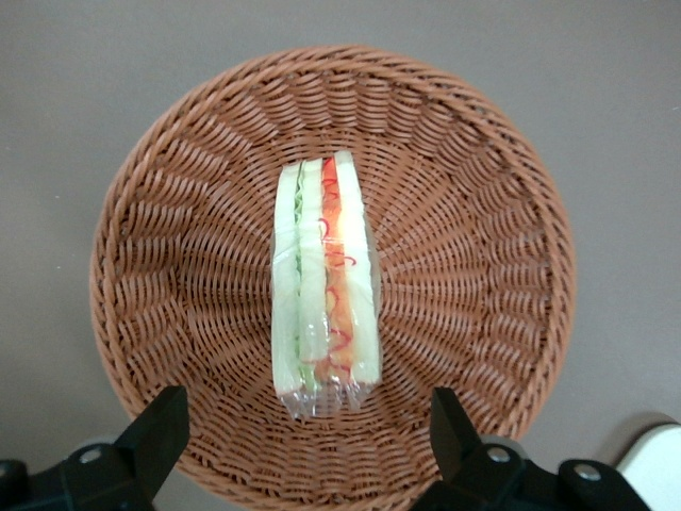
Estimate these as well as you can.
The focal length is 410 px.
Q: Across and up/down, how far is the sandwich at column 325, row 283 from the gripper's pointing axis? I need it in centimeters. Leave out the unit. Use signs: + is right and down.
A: [0.4, -3.6]
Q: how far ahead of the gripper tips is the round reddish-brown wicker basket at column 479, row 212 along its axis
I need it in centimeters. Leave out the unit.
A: 13.3
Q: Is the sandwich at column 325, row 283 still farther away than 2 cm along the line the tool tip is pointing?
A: Yes
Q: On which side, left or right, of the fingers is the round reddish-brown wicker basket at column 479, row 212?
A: right
